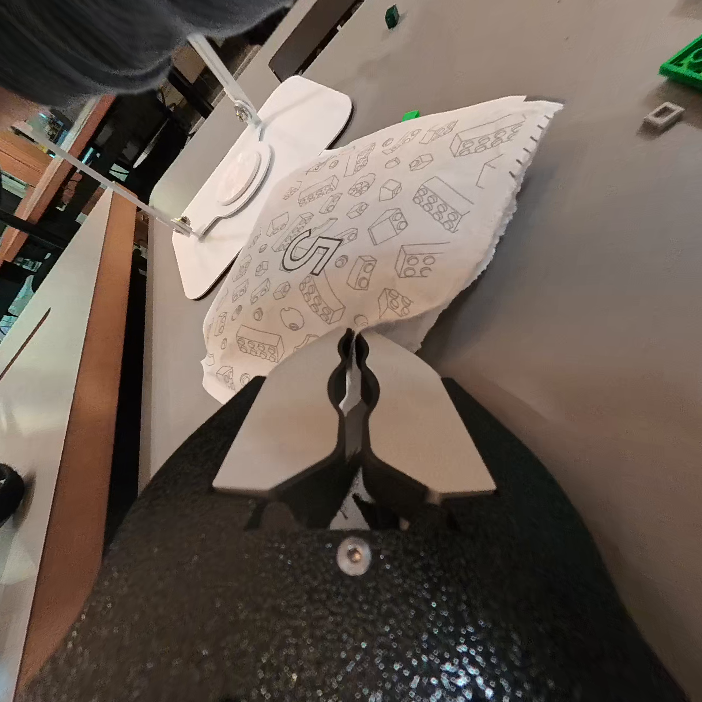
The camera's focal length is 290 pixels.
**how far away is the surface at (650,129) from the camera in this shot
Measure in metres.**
0.116

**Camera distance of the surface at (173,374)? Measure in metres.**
0.263

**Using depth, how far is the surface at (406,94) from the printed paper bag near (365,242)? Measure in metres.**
0.150

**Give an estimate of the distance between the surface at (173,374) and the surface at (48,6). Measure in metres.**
0.227

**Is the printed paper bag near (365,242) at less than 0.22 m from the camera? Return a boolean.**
True

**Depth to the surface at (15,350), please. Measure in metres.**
0.473

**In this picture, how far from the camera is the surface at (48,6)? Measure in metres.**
0.084

